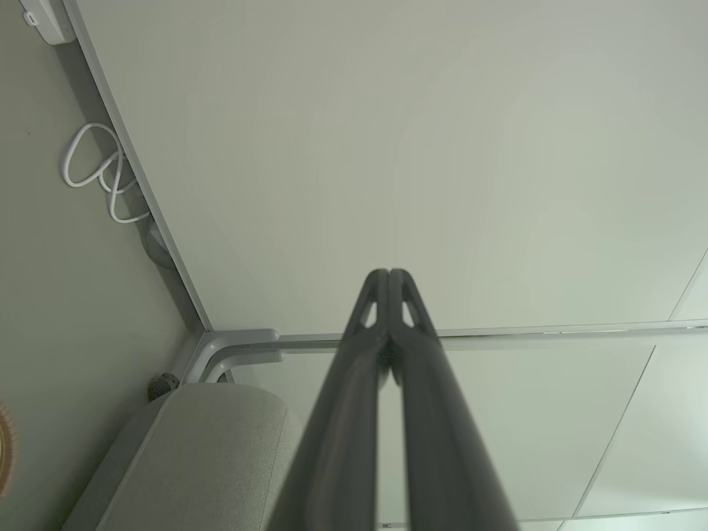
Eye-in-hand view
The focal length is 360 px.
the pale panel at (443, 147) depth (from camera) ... 26 inches
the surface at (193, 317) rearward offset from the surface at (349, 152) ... 15 inches
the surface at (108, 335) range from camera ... 29 inches
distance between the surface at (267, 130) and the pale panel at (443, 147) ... 13 inches
